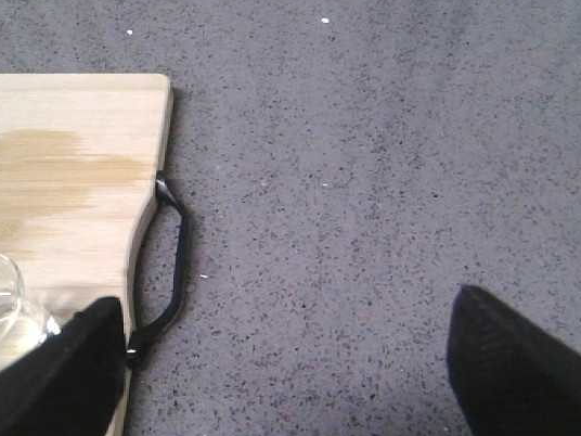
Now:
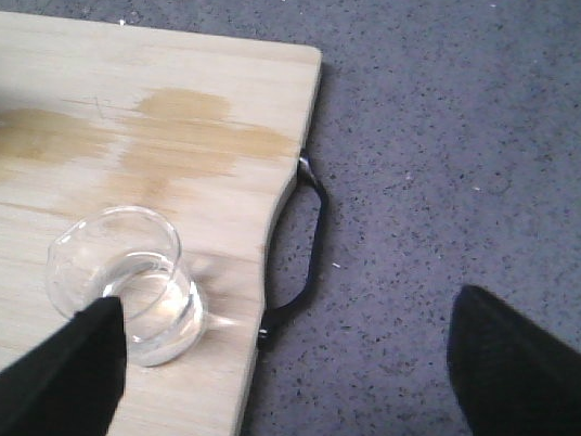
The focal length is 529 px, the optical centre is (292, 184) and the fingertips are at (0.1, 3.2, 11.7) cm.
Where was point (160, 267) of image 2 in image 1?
[19, 309]
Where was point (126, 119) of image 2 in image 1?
out of view
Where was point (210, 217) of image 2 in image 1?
[69, 251]
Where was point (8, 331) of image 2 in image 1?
out of view
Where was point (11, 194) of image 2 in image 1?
out of view
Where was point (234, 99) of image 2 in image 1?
[85, 132]
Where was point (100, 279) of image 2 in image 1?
out of view
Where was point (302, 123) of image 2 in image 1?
[156, 146]
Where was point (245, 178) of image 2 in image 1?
[102, 207]
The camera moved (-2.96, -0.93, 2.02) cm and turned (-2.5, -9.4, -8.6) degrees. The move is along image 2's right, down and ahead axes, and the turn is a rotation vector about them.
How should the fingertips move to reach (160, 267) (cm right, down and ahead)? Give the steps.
Same point in image 1: (19, 309)
Lens distortion: small
Without the rotation = (19, 309) rotated by (2.5, 9.4, 8.6) degrees = (110, 245)
Disparity in x = 110 - 160 = -50 px
Pixels from centre = 110 - 292 = -182 px
Depth = (focal length × move right - pixels from centre × move ahead) / disparity = (529 × (-2.96) - (-182) × 2.02) / (-50) = (-1565.84 - (-367.64)) / (-50) = -1198.2 / (-50) = 24.0 cm
Right of the camera = (x - centre x) × depth / focal length = (160 - 292) × 24.0 / 529 = -6.0 cm
Down from the camera = (y - centre y) × depth / focal length = (267 - 184) × 24.0 / 529 = 3.8 cm
Offset = (right, down, depth) - fingertips = (-6.0, 3.8, 24.0) - (0.1, 3.2, 11.7) = (-6.1, 0.6, 12.3) cm
Is that point where the fingertips would close? no
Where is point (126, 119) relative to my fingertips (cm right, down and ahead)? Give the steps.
Same point in image 1: out of view, so can't triangulate
Estimated depth ≈ 31.2 cm
Right of the camera = (x - centre x) × depth / focal length = (126 - 292) × 31.2 / 529 = -9.8 cm
Down from the camera = (y - centre y) × depth / focal length = (119 - 184) × 31.2 / 529 = -3.8 cm
Offset = (right, down, depth) - fingertips = (-9.8, -3.8, 31.2) - (0.1, 3.2, 11.7) = (-9.9, -7.0, 19.5) cm
Is that point where the fingertips would close? no
